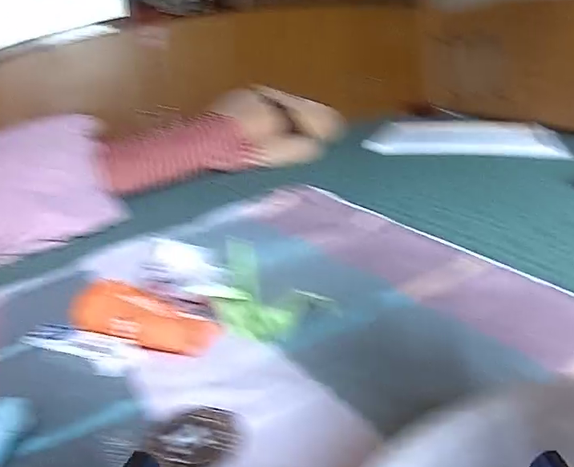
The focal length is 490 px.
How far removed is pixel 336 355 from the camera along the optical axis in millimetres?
423

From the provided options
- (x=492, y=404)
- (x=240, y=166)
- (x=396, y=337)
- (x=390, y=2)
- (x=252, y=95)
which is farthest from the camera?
(x=390, y=2)

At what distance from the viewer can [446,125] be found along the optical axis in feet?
5.149

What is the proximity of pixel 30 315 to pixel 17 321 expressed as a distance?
2.1 cm

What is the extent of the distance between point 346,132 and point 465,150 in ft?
1.642

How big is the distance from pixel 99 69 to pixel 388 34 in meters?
1.088

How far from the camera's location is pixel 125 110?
1509 millimetres

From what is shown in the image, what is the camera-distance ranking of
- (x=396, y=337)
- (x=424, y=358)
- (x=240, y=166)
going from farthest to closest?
(x=240, y=166) → (x=396, y=337) → (x=424, y=358)

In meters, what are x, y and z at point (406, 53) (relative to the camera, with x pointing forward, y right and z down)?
(1.888, 0.464, -0.752)

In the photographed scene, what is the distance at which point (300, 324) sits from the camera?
0.485 metres

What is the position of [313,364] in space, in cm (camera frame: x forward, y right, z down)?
(41.6, 2.3, 11.3)

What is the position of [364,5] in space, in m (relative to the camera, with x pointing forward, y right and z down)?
(1.769, 0.273, -0.904)

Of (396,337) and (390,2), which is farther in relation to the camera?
(390,2)

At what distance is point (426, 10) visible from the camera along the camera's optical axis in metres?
1.823

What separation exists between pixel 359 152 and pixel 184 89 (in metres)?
0.649

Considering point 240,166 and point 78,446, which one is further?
point 240,166

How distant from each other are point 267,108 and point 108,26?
2.161ft

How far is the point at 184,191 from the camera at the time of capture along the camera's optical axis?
1.162 m

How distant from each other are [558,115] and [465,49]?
48.9 centimetres

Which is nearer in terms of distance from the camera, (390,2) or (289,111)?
(289,111)

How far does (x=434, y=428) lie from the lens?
0.708 feet

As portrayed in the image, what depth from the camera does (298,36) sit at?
5.542 ft

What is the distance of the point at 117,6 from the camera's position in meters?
1.482
